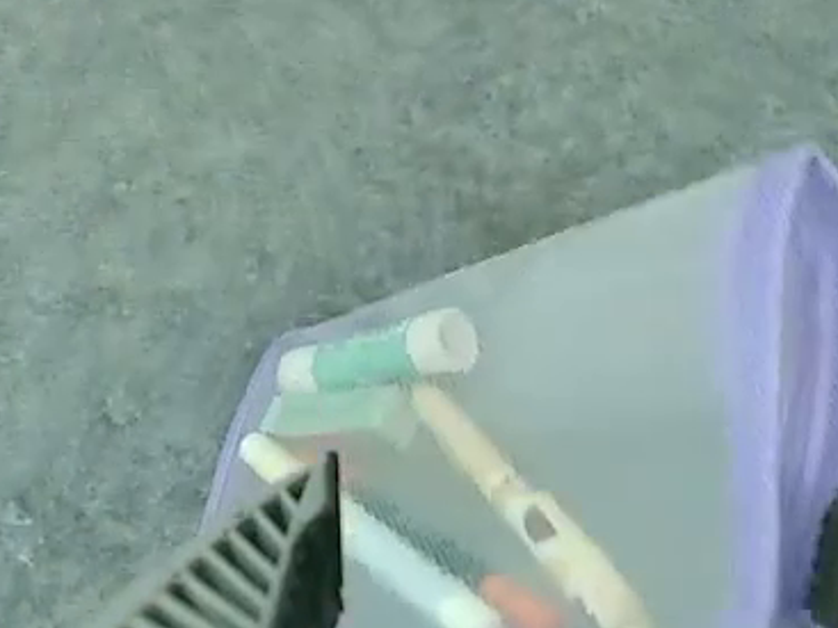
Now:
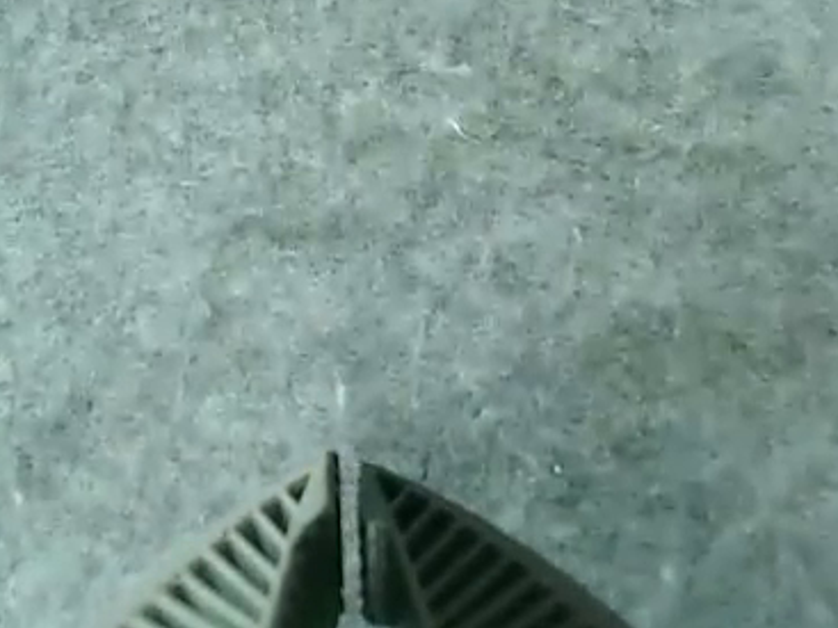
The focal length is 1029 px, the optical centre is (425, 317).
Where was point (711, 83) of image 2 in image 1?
[168, 499]
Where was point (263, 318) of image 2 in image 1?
out of view
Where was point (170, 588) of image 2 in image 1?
on the gripper
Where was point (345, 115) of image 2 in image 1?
out of view
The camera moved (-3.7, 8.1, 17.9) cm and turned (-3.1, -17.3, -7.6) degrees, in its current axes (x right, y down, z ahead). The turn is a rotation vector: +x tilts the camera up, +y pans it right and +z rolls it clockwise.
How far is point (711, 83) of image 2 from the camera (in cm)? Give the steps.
In image 1: (168, 499)
Lens distortion: small
Corrected for the turn = (168, 499) rotated by (3.1, 17.3, 7.6) degrees = (467, 423)
Parallax in y = 423 − 83 = 340 px
Pixels from centre = 423 − 317 = 106 px
Depth = (focal length × move down − pixels from centre × move ahead) / parallax = (1029 × 8.1 − 106 × 17.9) / 340 = (8334.9 − 1897.4) / 340 = 6437.5 / 340 = 18.9 cm
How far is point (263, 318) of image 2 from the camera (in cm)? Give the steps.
In image 1: out of view, so can't triangulate
Estimated depth ≈ 17.8 cm
